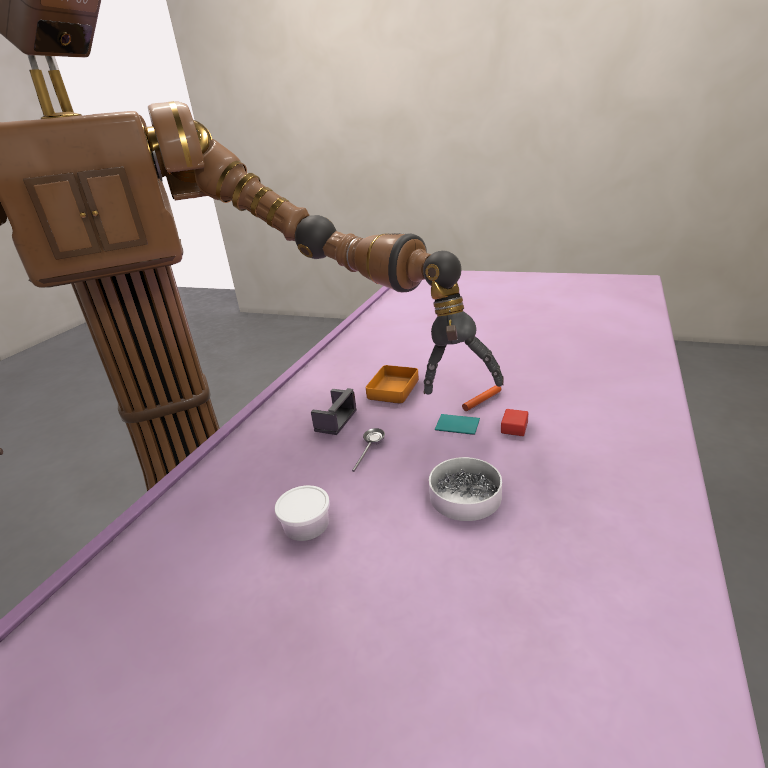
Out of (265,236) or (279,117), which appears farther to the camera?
(265,236)

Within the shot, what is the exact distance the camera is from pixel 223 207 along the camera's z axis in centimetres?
398.0

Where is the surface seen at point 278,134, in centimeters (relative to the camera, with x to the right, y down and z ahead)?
(-73.1, -172.8, 353.1)

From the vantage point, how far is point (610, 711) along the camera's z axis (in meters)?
0.592

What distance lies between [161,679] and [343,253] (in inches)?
33.17

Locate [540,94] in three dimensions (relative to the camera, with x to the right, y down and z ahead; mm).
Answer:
(876, -1621, 2855)

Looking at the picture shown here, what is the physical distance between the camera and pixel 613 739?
0.567 meters

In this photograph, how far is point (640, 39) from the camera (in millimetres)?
2585

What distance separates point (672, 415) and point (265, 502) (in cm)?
86.9

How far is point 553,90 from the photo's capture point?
2824 millimetres

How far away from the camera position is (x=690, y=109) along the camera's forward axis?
264.4cm

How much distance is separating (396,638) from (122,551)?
1.681 feet

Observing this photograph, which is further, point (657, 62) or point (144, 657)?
point (657, 62)

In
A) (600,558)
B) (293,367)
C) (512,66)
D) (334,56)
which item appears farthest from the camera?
(334,56)

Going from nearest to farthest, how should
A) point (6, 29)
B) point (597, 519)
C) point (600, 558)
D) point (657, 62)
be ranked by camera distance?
point (600, 558) < point (597, 519) < point (6, 29) < point (657, 62)

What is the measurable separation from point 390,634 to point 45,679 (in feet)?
1.543

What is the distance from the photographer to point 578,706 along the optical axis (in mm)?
600

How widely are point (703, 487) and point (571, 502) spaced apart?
0.775 feet

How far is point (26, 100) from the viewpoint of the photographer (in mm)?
3903

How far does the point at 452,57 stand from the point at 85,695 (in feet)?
10.847

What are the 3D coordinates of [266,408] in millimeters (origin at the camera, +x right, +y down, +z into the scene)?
(-295, 61, 1278)

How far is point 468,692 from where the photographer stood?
24.61 inches
